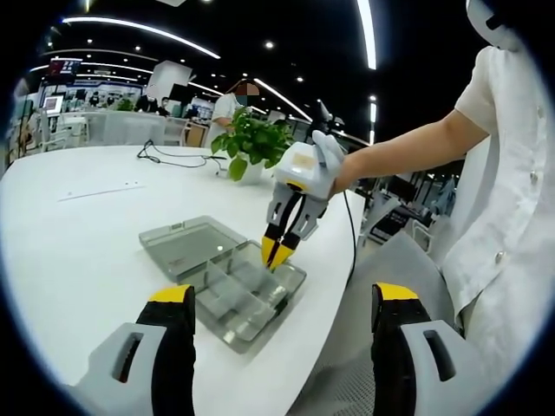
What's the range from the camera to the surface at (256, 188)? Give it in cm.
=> 74.8cm
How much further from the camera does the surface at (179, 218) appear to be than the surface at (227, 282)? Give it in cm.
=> 14.7cm
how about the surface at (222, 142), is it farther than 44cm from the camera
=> yes
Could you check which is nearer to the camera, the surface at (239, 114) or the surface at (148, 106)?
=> the surface at (239, 114)
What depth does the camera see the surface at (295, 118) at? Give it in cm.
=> 517.5cm
